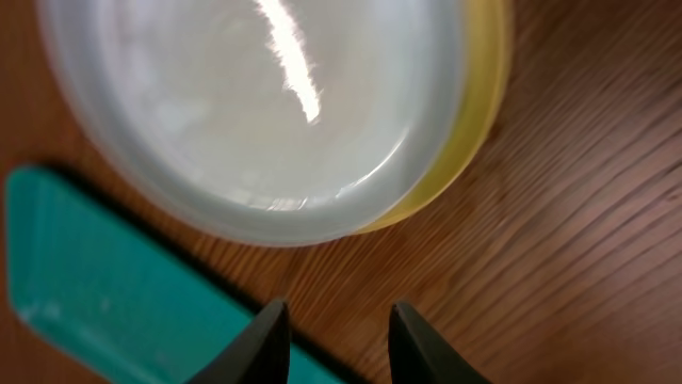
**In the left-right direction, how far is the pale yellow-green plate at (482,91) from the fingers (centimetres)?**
Right 6.8 centimetres

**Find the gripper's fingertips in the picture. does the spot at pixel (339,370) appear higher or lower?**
Lower

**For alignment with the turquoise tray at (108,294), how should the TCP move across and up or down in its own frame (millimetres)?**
Left 241 millimetres; down 175 millimetres

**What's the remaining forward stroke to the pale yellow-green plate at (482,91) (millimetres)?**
98 millimetres

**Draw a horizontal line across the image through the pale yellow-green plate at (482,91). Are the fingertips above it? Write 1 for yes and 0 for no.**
0

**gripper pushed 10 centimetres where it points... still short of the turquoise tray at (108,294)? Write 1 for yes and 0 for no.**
1

